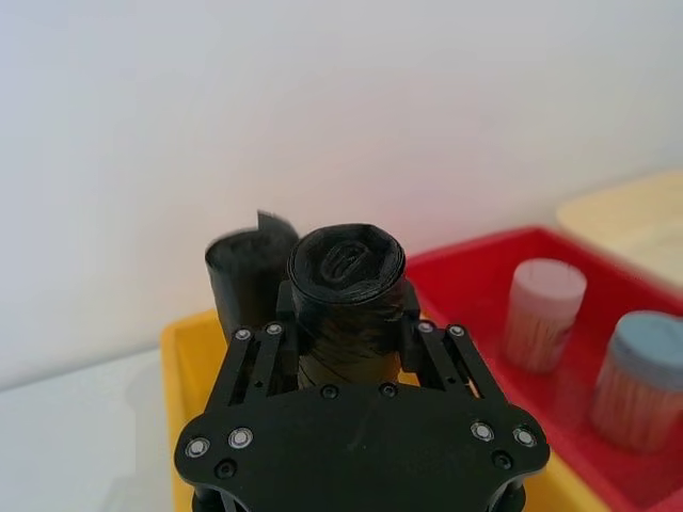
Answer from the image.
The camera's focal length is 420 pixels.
Q: Which of these is closer to the viewer: pixel (316, 348) or pixel (645, 146)? Reply in plain English.
A: Pixel (316, 348) is closest.
Q: Depth estimate for pixel (114, 268), please. (in centimetres) Reply in plain English.
A: 35 cm or so.
Q: What is the distance between pixel (111, 161) and pixel (645, 146), measured point to point? (in centimetres) Reply in plain English.
A: About 61 cm apart.
Q: What's the distance between pixel (494, 125) and pixel (114, 268)? (in centimetres) Reply in plain English.
A: Best guess: 39 cm.
Q: Now find how far pixel (316, 348) is from pixel (489, 196). (in centimetres) Reply in plain English.
A: I'd say 37 cm.
Q: Pixel (111, 161) — depth? (in centimetres) Reply in plain English.
A: 32 cm or so.
